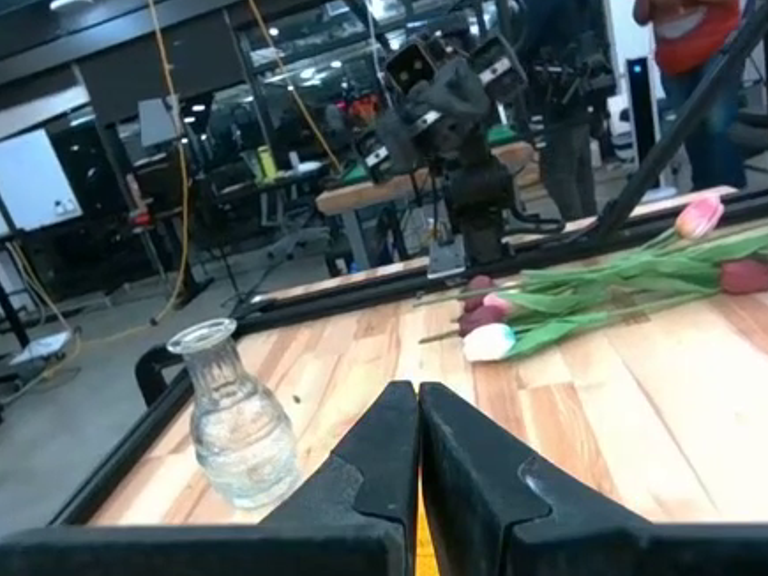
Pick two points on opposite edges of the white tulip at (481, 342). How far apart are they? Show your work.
Physical span ≈ 4.6 cm
Edge pixels: (463, 342), (514, 342)
Apparent span = 514 - 463 = 51 px
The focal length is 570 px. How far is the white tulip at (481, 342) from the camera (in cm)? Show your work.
Distance = focal length × physical span / apparent span = 570 × 4.6 / 51 = 51.4 cm
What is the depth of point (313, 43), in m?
4.673
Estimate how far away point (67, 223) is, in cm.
489.1
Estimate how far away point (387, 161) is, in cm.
59.5
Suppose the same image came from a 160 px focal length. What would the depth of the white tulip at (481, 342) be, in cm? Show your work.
Distance = focal length × physical span / apparent span = 160 × 4.6 / 51 = 14.4 cm
